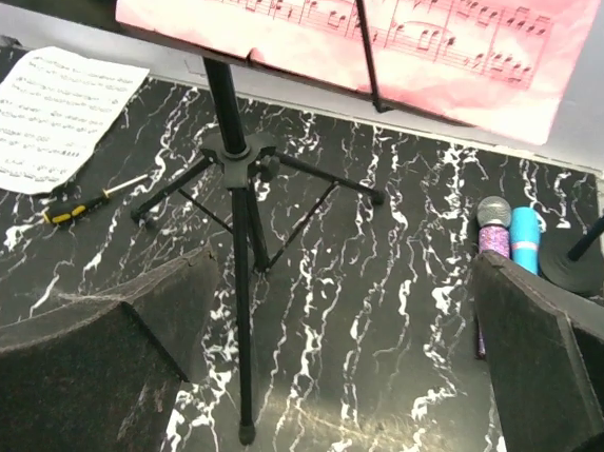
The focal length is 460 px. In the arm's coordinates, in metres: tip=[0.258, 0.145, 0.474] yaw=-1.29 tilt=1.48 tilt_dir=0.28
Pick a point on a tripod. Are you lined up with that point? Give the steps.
Tripod: at (234, 173)
Going straight down, the gripper lands at: (335, 445)
Offset right in the image ≈ -0.097 m
Offset up in the image ≈ 0.187 m
Image right, in the arm's axes = (cos(yaw), sin(yaw)) = (cos(-1.29), sin(-1.29)) = (0.277, -0.961)
Image up, in the arm's axes = (-sin(yaw), cos(yaw)) = (0.961, 0.277)
Move = offset right × image right + offset up × image up = -0.097 × (0.277, -0.961) + 0.187 × (0.961, 0.277) = (0.153, 0.145) m
New position = tip + move = (0.258, 0.145) + (0.153, 0.145) = (0.411, 0.290) m
Length of the move = √(0.153² + 0.145²) = 0.211 m
Lined up (within 0.02 m)? 0.211 ≥ 0.02, so no
